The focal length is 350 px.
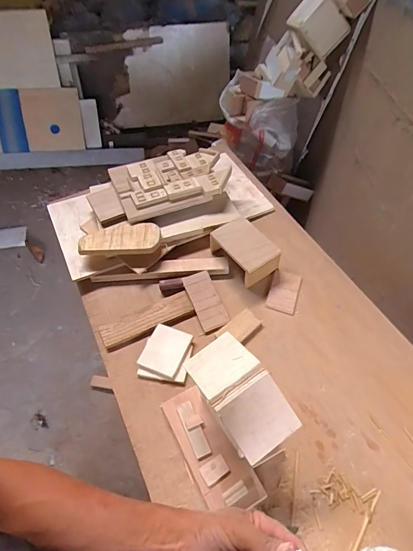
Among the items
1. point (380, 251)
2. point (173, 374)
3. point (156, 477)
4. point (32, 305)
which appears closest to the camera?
point (156, 477)

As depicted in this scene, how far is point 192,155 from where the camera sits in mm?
908

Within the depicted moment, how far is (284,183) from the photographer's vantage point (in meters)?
1.54

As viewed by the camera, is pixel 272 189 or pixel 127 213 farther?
pixel 272 189

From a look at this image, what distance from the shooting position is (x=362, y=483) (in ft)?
1.75

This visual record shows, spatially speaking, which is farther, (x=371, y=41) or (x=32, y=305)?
(x=32, y=305)

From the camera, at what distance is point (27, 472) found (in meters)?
0.37

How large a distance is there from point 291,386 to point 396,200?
69.0 centimetres

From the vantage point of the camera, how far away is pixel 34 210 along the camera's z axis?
1.92m

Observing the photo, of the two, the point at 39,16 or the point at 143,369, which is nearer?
the point at 143,369

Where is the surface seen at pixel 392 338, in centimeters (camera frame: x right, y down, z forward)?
(35.3, 11.9, 67.3)

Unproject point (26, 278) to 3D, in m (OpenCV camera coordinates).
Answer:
(-0.854, 0.014, 1.677)

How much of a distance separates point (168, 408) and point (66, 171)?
6.281 feet

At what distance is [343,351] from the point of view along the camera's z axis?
0.67 meters

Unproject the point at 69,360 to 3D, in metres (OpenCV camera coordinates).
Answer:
(-0.568, 0.354, 1.471)

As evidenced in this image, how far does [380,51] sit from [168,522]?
130.6 cm

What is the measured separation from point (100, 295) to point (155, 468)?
354mm

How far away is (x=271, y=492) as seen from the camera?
52.9 cm

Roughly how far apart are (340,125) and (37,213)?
1565 millimetres

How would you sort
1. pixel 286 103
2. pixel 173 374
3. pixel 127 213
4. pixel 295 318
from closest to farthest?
pixel 173 374, pixel 295 318, pixel 127 213, pixel 286 103

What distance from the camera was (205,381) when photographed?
0.50 m

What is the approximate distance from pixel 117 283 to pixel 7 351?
3.309 feet

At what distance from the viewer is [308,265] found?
2.543 feet
